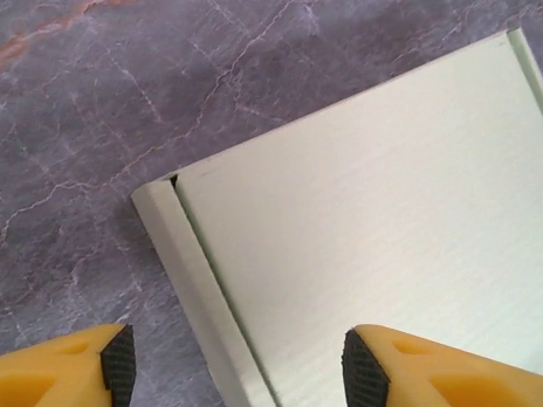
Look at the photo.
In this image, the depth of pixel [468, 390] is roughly 7.6 centimeters.
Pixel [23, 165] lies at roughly 13.6 centimeters from the camera.
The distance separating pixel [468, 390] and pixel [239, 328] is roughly 5.9 centimeters.
